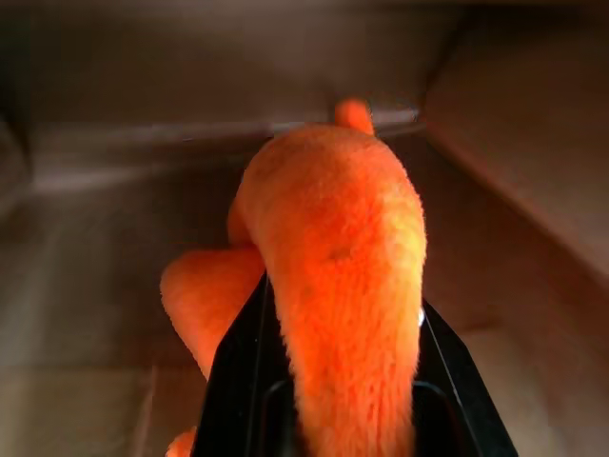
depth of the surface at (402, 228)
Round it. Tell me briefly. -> Approximately 6 centimetres.
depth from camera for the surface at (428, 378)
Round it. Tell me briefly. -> The surface at (428, 378) sits about 6 centimetres away.
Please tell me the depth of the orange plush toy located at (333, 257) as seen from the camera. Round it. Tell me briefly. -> About 6 centimetres from the camera.
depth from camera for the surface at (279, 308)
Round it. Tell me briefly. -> 7 centimetres from the camera.
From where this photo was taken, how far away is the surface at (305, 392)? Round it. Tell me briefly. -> 6 centimetres.
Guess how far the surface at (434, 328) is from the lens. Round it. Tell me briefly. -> The depth is 7 centimetres.
